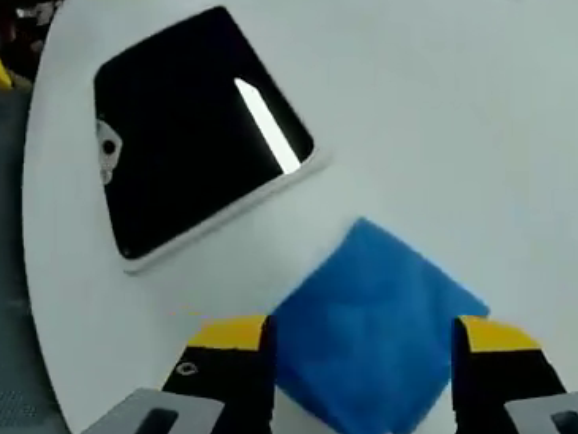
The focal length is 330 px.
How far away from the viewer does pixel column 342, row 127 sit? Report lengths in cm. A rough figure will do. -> approx. 23 cm
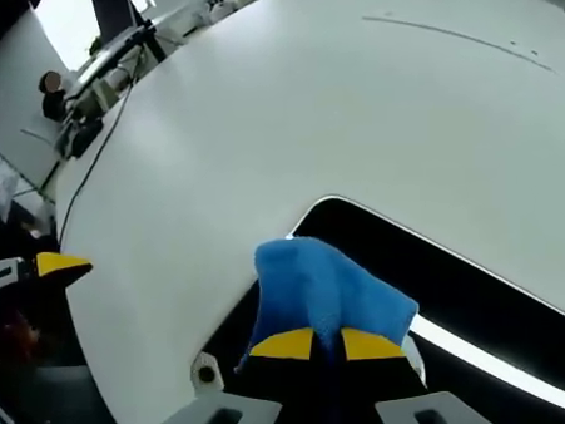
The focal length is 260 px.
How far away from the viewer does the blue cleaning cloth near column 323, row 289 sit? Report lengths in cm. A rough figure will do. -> approx. 11 cm
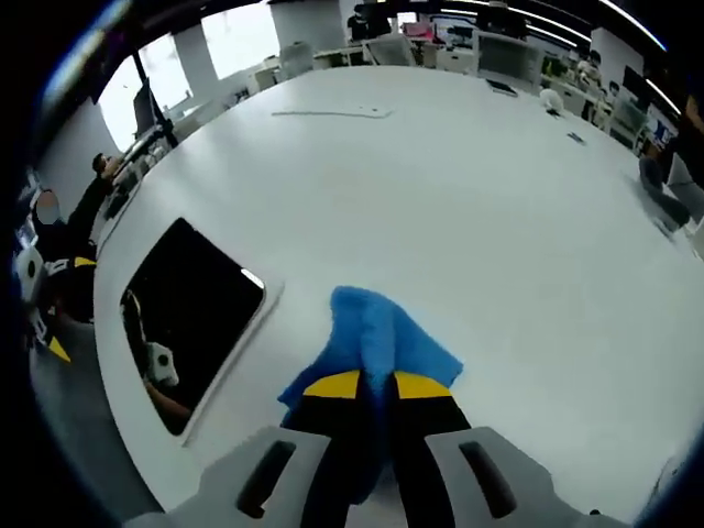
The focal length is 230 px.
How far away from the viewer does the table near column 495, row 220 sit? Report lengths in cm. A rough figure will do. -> approx. 18 cm
